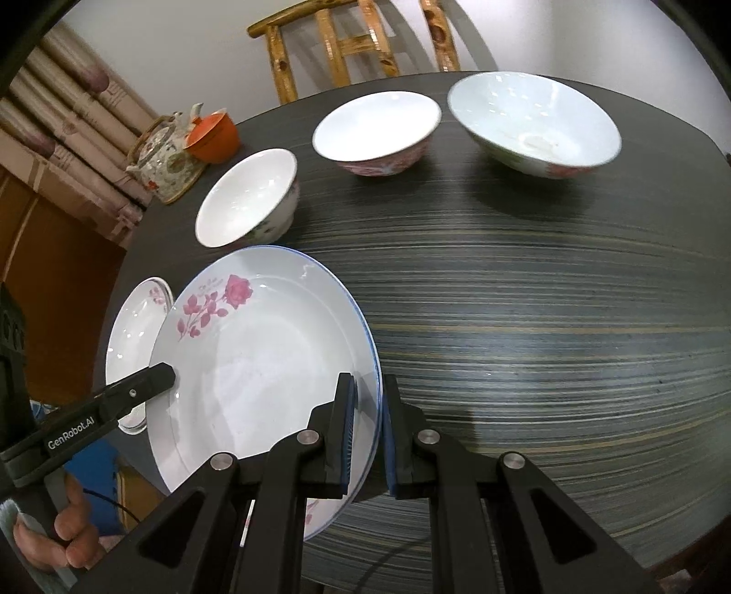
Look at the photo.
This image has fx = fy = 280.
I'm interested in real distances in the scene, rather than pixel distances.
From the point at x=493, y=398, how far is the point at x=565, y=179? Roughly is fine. 203 millimetres
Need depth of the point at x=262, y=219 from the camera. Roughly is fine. 194 millimetres
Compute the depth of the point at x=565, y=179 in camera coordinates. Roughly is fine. 185 millimetres
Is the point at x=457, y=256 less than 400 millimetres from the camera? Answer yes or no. yes
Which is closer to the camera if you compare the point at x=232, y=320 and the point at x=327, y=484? the point at x=327, y=484
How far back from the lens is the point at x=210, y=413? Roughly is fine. 162 millimetres
